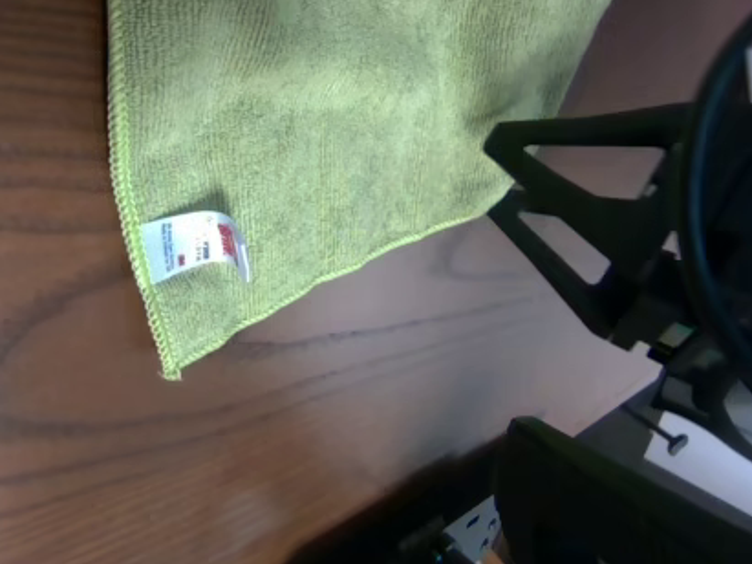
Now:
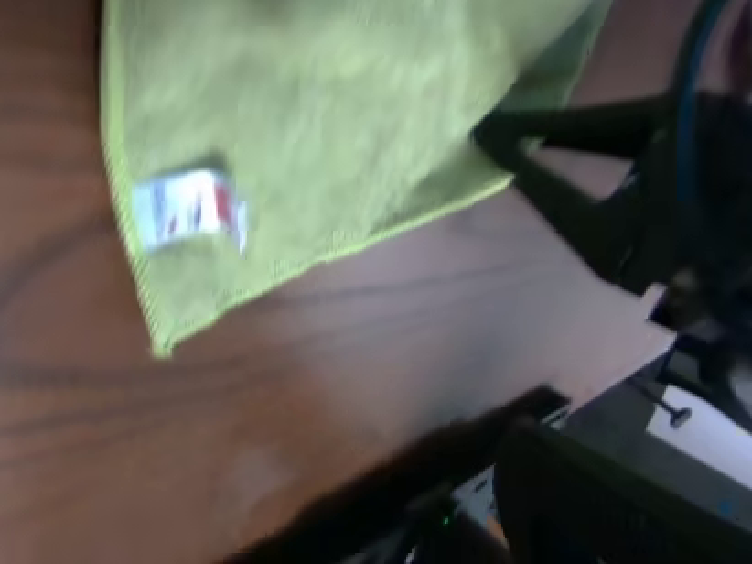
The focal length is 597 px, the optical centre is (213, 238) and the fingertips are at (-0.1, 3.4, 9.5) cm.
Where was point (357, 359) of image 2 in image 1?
[348, 400]
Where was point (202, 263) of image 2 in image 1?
[211, 292]
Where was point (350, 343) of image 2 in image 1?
[341, 385]
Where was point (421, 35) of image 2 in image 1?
[408, 72]
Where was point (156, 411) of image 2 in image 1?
[151, 457]
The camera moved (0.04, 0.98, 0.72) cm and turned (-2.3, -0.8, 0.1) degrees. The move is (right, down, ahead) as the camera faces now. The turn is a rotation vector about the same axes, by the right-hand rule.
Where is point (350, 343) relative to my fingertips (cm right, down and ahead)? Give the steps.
Same point in image 1: (341, 385)
Lens distortion: small
With the camera's turn undone = (341, 385) rotated by (2.3, 0.8, -0.1) degrees = (349, 360)
Shift in y = 360 - 343 = 17 px
Pixels from centre = 360 - 238 = 122 px
Depth = (focal length * move down - pixels from centre * move ahead) / shift = (597 * 0.98 - 122 * 0.72) / 17 = (585.06 - 87.84) / 17 = 497.22 / 17 = 29.2 cm
Right of the camera = (x - centre x) * depth / focal length = (350 - 213) * 29.2 / 597 = 6.7 cm
Down from the camera = (y - centre y) * depth / focal length = (343 - 238) * 29.2 / 597 = 5.1 cm
Offset = (right, down, depth) - fingertips = (6.7, 5.1, 29.2) - (-0.1, 3.4, 9.5) = (6.8, 1.7, 19.7) cm
If I closed now, would that point be between the fingertips? no
